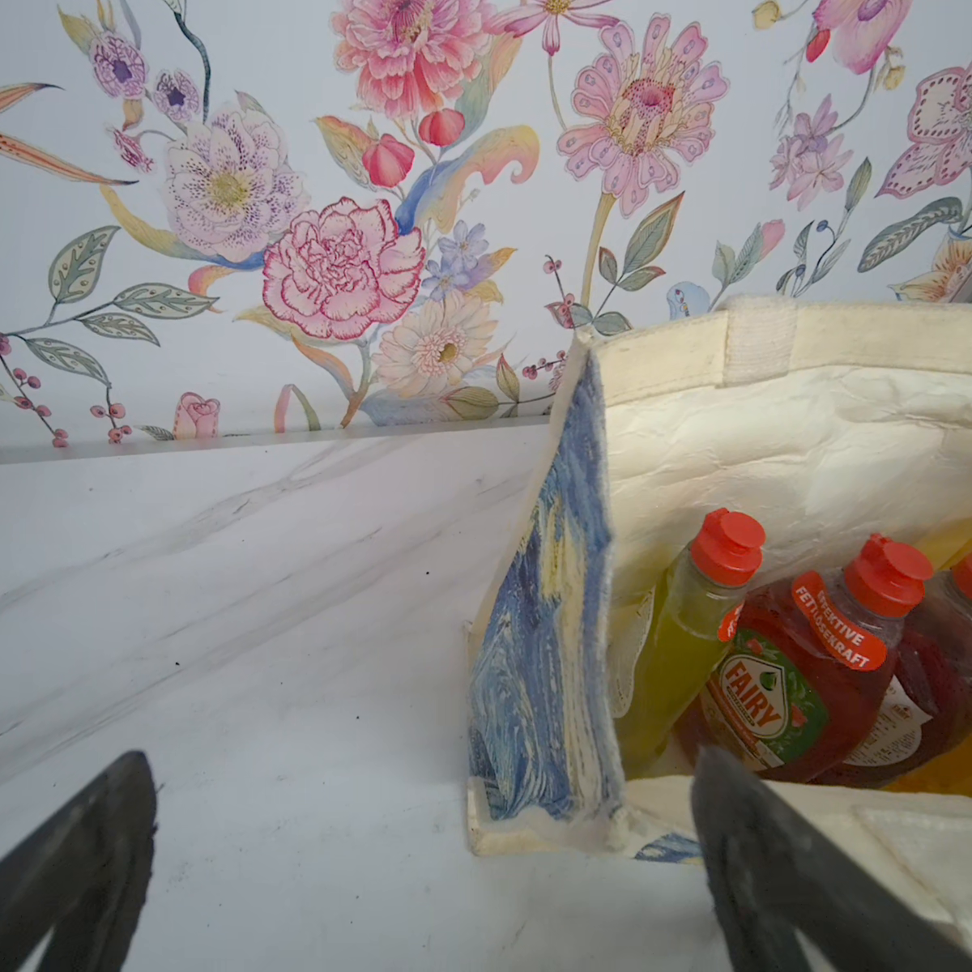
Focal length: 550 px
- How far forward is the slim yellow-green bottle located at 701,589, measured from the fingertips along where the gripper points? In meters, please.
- 0.150 m
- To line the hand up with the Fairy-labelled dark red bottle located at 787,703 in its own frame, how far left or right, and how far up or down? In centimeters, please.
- right by 19.9 cm / down by 15.3 cm
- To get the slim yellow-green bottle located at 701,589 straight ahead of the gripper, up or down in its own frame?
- down
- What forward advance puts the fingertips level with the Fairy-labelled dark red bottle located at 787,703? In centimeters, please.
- 15.2 cm
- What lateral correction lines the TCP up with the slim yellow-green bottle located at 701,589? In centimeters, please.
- right by 13.3 cm
